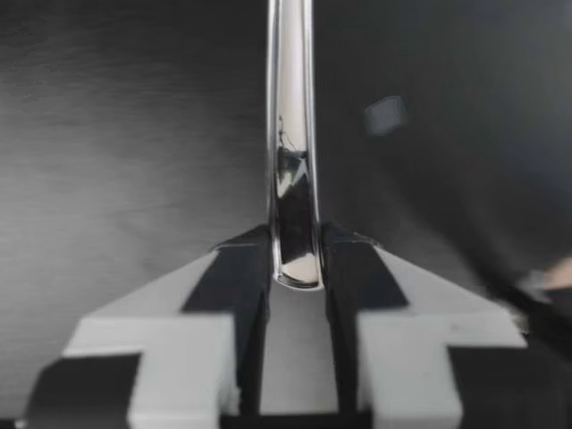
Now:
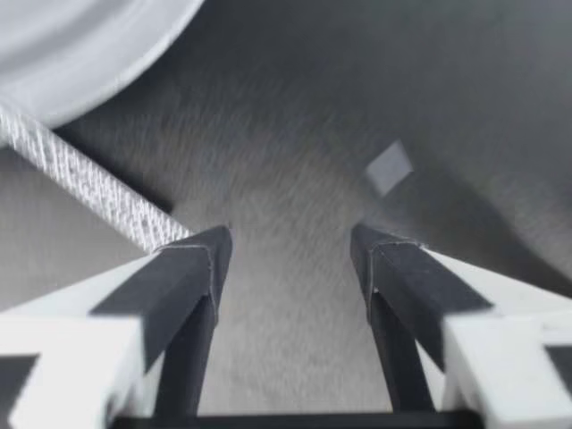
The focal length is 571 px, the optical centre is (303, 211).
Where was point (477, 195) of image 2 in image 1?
[446, 162]
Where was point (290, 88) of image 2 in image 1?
[333, 25]
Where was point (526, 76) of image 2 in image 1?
[513, 74]
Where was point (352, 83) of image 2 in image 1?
[382, 37]
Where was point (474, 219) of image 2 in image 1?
[438, 182]
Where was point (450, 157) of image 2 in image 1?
[437, 124]
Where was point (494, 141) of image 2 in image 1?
[473, 121]
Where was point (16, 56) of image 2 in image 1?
out of view
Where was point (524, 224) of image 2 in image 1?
[473, 198]
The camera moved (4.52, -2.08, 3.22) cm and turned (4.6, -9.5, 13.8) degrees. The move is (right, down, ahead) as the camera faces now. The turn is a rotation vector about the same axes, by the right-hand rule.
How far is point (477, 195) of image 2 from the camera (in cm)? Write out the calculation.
Same point in image 1: (446, 162)
Lens distortion: small
Without the rotation = (446, 162) rotated by (-4.6, 9.5, -13.8) degrees = (538, 160)
Shift in x = 538 - 477 = 61 px
Pixels from centre = 538 - 303 = 235 px
Depth = (focal length * move right - pixels from centre * move ahead) / shift = (571 * 4.52 - 235 * 3.22) / 61 = (2580.92 - 756.7) / 61 = 1824.22 / 61 = 29.9 cm
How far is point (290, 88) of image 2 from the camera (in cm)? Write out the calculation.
Same point in image 1: (333, 25)
Lens distortion: small
Without the rotation = (333, 25) rotated by (-4.6, 9.5, -13.8) degrees = (387, 59)
Shift in x = 387 - 290 = 97 px
Pixels from centre = 387 - 303 = 84 px
Depth = (focal length * move right - pixels from centre * move ahead) / shift = (571 * 4.52 - 84 * 3.22) / 97 = (2580.92 - 270.48) / 97 = 2310.44 / 97 = 23.8 cm
